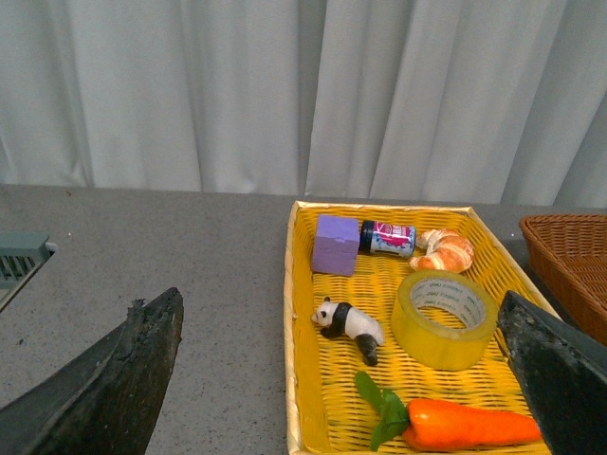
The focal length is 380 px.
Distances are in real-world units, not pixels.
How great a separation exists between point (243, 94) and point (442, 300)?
0.45 meters

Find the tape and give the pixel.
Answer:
(443, 319)

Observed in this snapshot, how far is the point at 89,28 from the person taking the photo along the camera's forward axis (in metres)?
0.58

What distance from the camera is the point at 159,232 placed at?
61.0cm

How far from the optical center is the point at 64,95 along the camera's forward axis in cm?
64.5

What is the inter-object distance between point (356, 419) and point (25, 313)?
0.41 metres

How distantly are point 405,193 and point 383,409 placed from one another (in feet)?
1.61

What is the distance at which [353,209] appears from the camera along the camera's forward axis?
589 millimetres

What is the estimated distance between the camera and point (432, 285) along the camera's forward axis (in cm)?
46.8

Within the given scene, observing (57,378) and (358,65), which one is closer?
(57,378)

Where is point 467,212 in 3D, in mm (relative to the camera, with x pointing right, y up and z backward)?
(258, 32, -594)

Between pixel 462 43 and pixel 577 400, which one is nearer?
pixel 577 400

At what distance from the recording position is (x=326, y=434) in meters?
0.33

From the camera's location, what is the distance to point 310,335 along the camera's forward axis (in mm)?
412

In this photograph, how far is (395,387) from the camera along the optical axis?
1.279 ft

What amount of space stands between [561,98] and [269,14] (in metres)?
0.52

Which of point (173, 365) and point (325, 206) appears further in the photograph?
point (325, 206)

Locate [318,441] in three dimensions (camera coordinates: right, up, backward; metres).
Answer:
(0.012, -0.169, -0.305)
